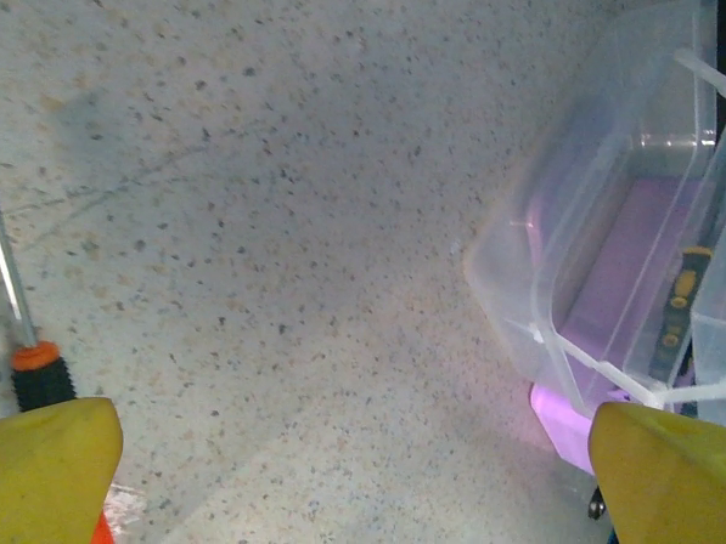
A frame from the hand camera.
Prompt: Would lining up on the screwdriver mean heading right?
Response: no

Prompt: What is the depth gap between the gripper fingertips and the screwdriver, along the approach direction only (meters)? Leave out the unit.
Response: 0.026

